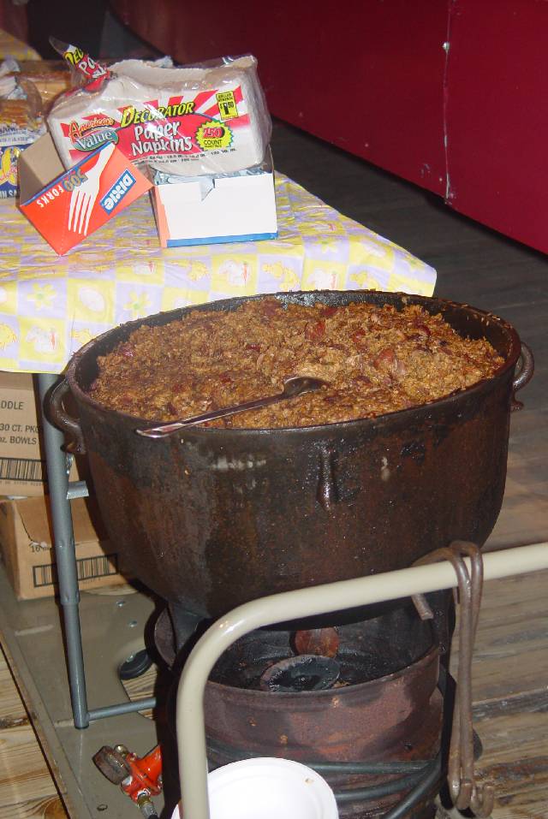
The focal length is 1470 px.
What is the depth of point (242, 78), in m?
2.146
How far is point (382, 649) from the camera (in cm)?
218.5
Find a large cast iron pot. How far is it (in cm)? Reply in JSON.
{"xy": [297, 479], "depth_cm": 170.4}
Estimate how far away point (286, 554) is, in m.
1.737
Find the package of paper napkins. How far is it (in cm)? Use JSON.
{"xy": [169, 116], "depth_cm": 214.6}
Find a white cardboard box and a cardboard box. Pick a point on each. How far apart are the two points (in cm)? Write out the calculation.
White cardboard box: at (217, 209), depth ≈ 216.8 cm
Cardboard box: at (75, 192), depth ≈ 218.5 cm
Gap in the image plane ≈ 21.2 cm
Depth gap = 218.5 - 216.8 = 1.7 cm
Total distance = sqrt(gap in the image plane^2 + depth gap^2) = sqrt(21.2^2 + 1.7^2) = 21.3 cm
